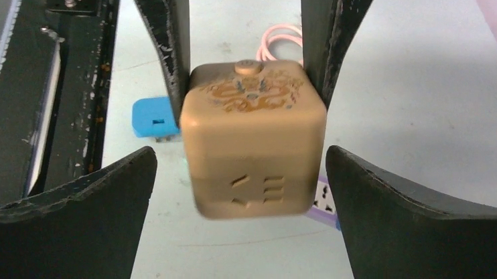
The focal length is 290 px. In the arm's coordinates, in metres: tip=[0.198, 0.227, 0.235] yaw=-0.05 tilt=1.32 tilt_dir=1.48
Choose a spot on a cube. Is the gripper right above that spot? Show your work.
Cube: at (252, 138)
Spot straight below the gripper: (239, 153)
Gap right in the picture ≈ -0.002 m
Gap up in the picture ≈ -0.007 m (as if seen from straight overhead; perspective puts the point's pixel above the landing spot)
Picture right, in the arm's axes = (cos(yaw), sin(yaw)) = (cos(-0.05), sin(-0.05)) = (0.999, -0.050)
Picture up, in the arm's axes = (-sin(yaw), cos(yaw)) = (0.050, 0.999)
Move = gap right × picture right + gap up × picture up = -0.002 × (0.999, -0.050) + (-0.007) × (0.050, 0.999) = (-0.002, -0.007) m
New position = tip + move = (0.198, 0.227) + (-0.002, -0.007) = (0.196, 0.220) m
Length of the move = √((-0.002)² + (-0.007)²) = 0.007 m
Lined up (within 0.02 m)? 0.007 < 0.02, so yes
